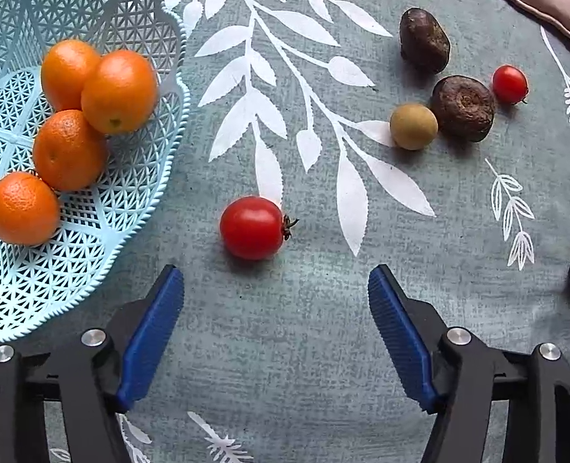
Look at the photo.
Please tell me the depth of the red tomato located at [252, 228] as seen from the camera. approximately 14.3 centimetres
Check whether the small tomato located at [509, 84] lies at a greater depth than the surface at [147, 22]. yes
What depth does the camera see the small tan fruit located at [413, 125] at? approximately 16.1 centimetres
How far is the surface at [397, 256] from where the picture was taken? approximately 17.1 centimetres
Estimate the distance from the camera to the surface at [217, 421]. approximately 15.2 centimetres
Range to the surface at [358, 328]? approximately 16.2 centimetres
Please tell me the depth of the surface at [248, 382] as seen from the camera. approximately 15.4 centimetres
Let me check the distance from the red tomato located at [252, 228] to the surface at [246, 95]. approximately 7.8 centimetres
